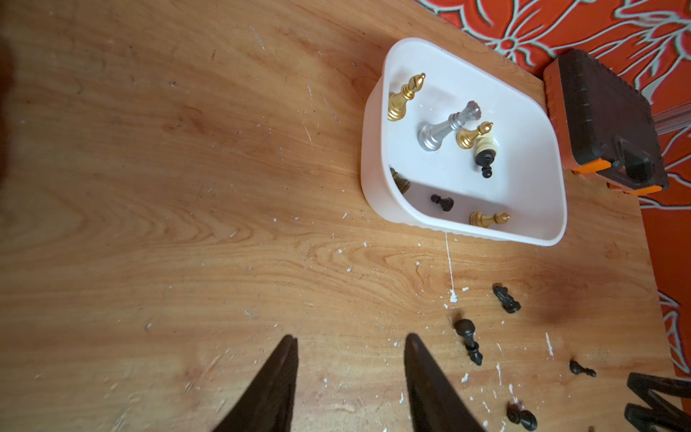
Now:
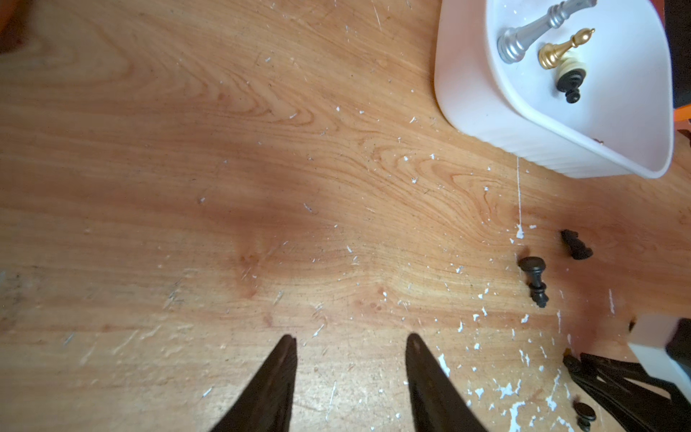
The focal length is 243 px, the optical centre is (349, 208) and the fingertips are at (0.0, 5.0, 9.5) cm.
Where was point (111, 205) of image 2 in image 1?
[62, 348]
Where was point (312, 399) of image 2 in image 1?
out of view
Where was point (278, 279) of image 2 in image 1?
[221, 386]
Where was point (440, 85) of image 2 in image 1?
[364, 186]
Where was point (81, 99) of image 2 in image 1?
[37, 258]
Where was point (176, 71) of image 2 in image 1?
[126, 216]
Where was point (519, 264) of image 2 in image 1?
[455, 327]
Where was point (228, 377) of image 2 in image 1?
out of view
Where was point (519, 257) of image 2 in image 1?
[454, 320]
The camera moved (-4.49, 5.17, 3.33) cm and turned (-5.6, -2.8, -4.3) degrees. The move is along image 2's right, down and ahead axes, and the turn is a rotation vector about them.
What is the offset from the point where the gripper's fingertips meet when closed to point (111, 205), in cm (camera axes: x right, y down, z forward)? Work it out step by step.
Match in image 1: (62, 348)
Lens distortion: small, but non-square pixels can throw off triangulation
Estimated depth ≈ 12.5 cm
Right of the camera = (x − centre x) × depth ÷ focal length = (111 − 349) × 12.5 ÷ 243 = -12.2 cm
Down from the camera = (y − centre y) × depth ÷ focal length = (205 − 208) × 12.5 ÷ 243 = -0.2 cm
Offset = (right, down, depth) − fingertips = (-12.2, -0.2, 12.5) − (0.0, 5.0, 9.5) = (-12.2, -5.2, 3.0) cm
Would closing now pinch that exact spot? no
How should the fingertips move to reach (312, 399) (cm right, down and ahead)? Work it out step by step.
Match in image 1: out of view, so can't triangulate
Estimated depth ≈ 15.4 cm
Right of the camera ≈ -2.3 cm
Down from the camera ≈ 11.3 cm
Offset = (right, down, depth) − fingertips = (-2.3, 11.3, 15.4) − (0.0, 5.0, 9.5) = (-2.3, 6.3, 5.9) cm
Would closing now pinch that exact spot? no
